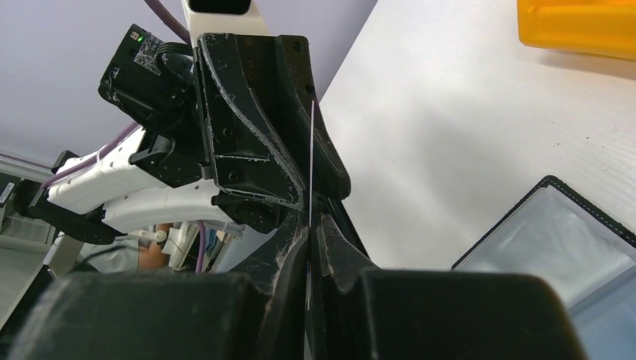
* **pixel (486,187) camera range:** 10.5 inches.
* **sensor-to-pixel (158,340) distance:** 1.2 inches.
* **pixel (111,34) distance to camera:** 22.0 inches.
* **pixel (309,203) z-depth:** 6.6 inches.
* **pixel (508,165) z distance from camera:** 10.1 inches.
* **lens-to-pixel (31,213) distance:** 16.7 inches.
